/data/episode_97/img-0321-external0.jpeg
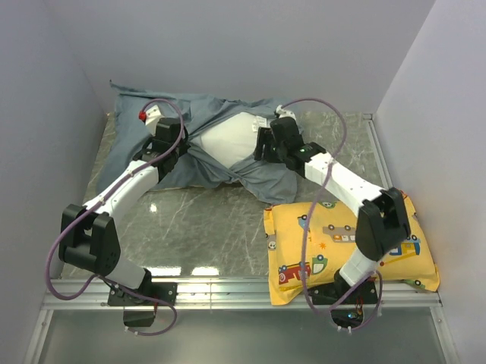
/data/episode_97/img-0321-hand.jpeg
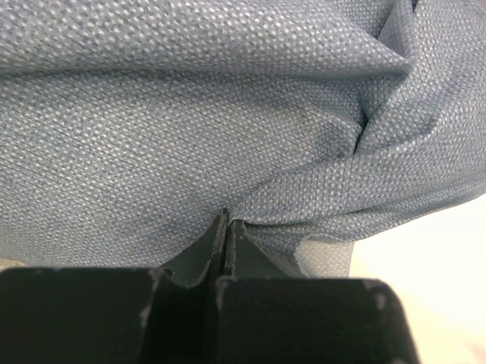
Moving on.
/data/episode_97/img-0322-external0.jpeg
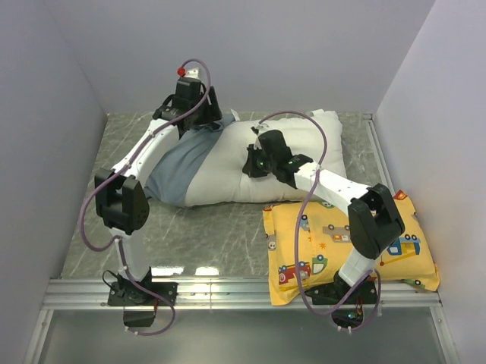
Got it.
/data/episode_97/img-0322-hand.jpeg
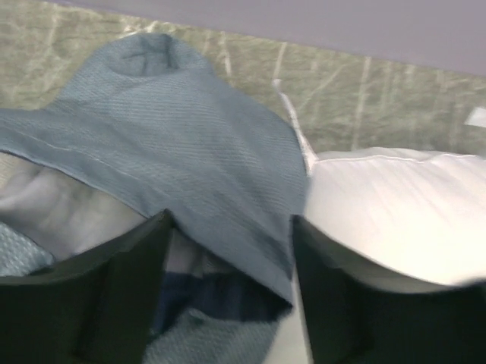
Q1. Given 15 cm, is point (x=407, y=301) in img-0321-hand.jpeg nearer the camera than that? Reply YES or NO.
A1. NO

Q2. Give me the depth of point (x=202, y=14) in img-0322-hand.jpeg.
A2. Approximately 36.1 cm.

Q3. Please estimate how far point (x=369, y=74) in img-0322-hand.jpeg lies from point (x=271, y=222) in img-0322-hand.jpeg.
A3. My estimate is 39.3 cm.

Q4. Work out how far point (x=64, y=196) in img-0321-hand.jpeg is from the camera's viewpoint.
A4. About 12.6 cm.

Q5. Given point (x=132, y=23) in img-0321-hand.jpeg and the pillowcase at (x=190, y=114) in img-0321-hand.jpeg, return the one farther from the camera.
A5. It's the pillowcase at (x=190, y=114) in img-0321-hand.jpeg.

